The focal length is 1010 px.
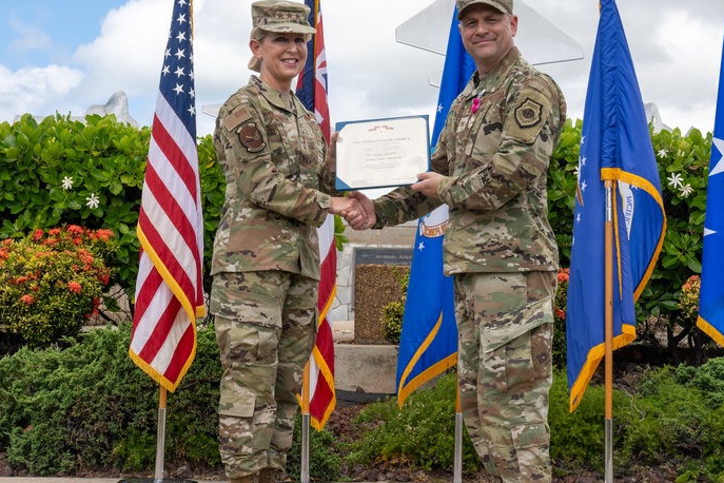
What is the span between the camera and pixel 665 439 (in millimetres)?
6019

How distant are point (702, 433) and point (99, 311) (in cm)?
425

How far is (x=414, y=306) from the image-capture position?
5852 millimetres

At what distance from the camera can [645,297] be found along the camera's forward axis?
751 centimetres

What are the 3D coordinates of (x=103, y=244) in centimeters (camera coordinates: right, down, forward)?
(-190, 2, 751)

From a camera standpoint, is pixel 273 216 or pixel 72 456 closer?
pixel 273 216

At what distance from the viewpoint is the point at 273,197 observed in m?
4.22

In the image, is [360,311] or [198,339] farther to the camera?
[360,311]

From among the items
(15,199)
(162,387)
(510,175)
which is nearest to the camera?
(510,175)

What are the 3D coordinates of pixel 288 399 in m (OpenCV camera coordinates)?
(-0.32, 0.69, 4.46)

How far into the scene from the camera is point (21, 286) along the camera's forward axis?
7072 mm

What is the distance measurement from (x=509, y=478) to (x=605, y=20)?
292cm

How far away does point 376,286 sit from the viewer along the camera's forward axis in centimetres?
821

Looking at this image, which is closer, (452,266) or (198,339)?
(452,266)

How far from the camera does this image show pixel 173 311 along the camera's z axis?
568cm

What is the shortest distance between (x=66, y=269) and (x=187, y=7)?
2.20 meters

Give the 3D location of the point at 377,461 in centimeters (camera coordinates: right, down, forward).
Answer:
(10, 131, 608)

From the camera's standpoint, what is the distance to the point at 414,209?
15.2 ft

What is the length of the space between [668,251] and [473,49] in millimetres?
3740

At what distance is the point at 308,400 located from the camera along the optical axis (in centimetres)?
561

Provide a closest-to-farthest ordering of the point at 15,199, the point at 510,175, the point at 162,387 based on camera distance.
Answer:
the point at 510,175 < the point at 162,387 < the point at 15,199

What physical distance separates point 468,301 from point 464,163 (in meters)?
0.58

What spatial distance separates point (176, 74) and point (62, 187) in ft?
7.29
